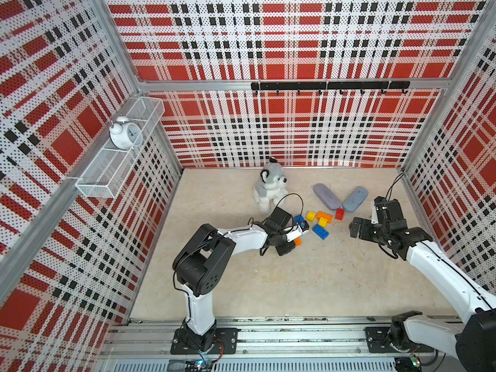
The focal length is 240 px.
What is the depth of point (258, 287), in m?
0.862
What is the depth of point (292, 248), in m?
0.850
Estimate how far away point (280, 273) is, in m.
0.892
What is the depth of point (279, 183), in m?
0.962
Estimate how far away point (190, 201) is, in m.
1.122
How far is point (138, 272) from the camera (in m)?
0.928
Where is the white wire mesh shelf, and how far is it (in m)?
(105, 177), 0.695 m
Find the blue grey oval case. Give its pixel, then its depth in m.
(359, 194), 1.090 m
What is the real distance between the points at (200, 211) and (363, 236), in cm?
70.7
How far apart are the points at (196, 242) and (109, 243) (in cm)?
45.1
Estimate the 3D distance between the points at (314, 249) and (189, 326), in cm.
51.0
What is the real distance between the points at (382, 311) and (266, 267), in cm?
43.0
